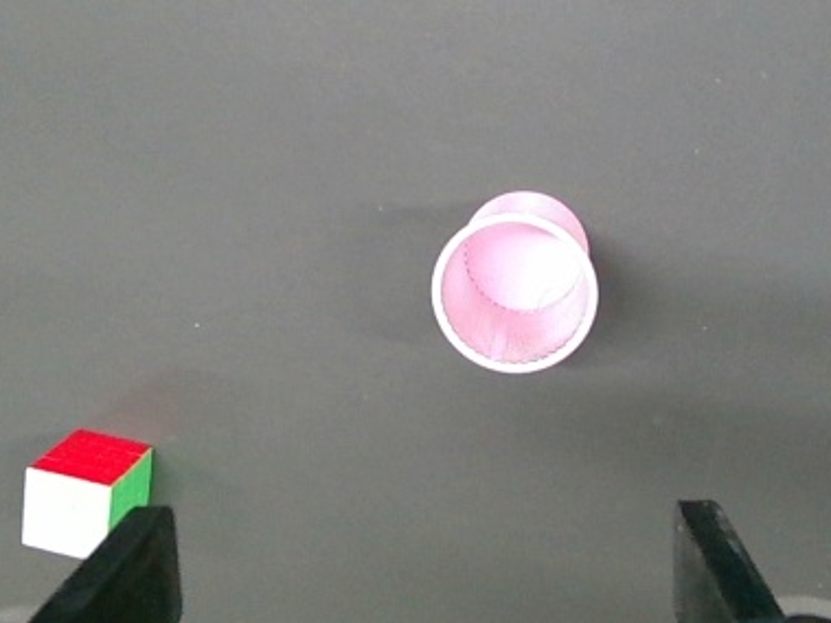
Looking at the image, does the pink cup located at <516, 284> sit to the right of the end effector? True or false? true
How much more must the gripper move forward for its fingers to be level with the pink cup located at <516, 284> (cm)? 38.2 cm more.
